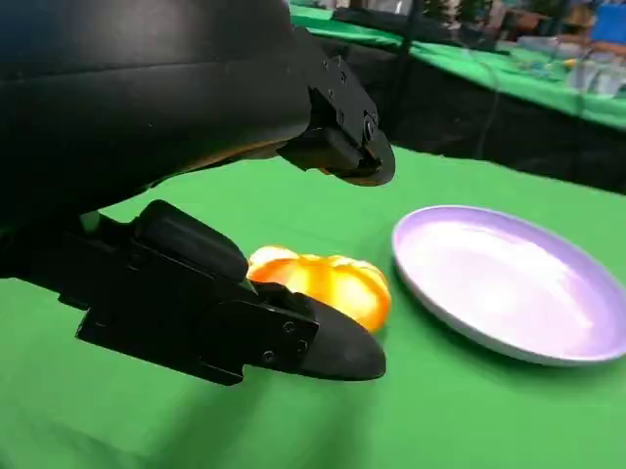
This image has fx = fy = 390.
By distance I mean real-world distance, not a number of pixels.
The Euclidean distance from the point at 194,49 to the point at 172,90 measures 1 centimeter.
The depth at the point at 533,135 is 91 centimeters.
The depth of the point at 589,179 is 93 centimeters.
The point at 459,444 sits 21 centimeters from the camera.
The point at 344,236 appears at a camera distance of 37 centimeters.
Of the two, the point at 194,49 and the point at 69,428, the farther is the point at 69,428.
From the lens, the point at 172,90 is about 6 centimeters away.
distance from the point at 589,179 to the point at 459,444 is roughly 96 centimeters
